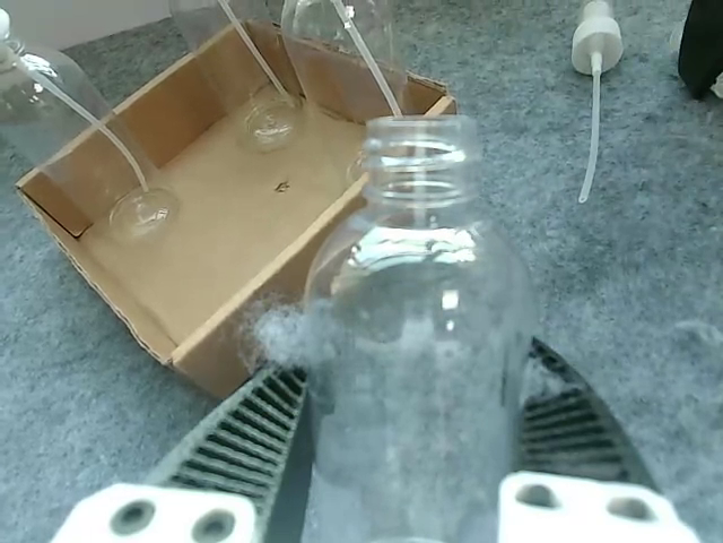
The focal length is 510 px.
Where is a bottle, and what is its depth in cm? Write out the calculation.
Position in the image: (51, 104)
Opposite edges: (37, 166), (102, 98)
Size in the image = sqrt((102 - 37)^2 + (166 - 98)^2) = 94 px
Actual size: about 4.1 cm
Depth = focal length * actual size / size in the image = 510 * 4.1 / 94 = 22.2 cm
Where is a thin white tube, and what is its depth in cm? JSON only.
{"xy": [240, 28], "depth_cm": 24.8}
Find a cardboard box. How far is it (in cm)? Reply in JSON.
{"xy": [244, 238], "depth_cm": 24.8}
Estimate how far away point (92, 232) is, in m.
0.27
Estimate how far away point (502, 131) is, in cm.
25.1
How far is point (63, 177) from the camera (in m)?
0.24
